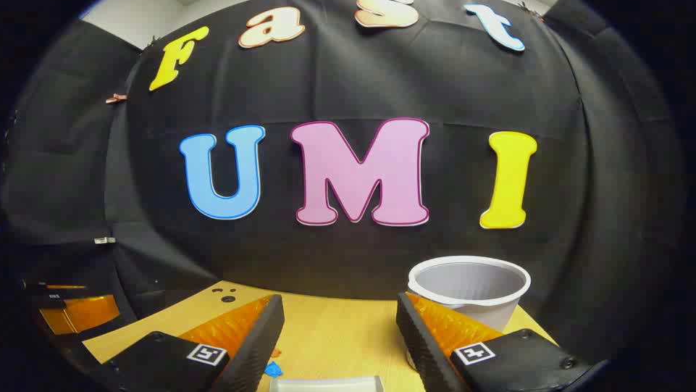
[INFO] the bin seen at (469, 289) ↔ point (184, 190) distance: 34.1 inches
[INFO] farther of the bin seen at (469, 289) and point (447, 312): the bin seen at (469, 289)
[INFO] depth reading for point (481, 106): 19.5 inches
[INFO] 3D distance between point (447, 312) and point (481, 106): 23.5 inches
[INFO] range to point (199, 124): 22.8 inches
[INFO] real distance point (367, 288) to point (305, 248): 9.9 inches
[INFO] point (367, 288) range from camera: 27.2 inches
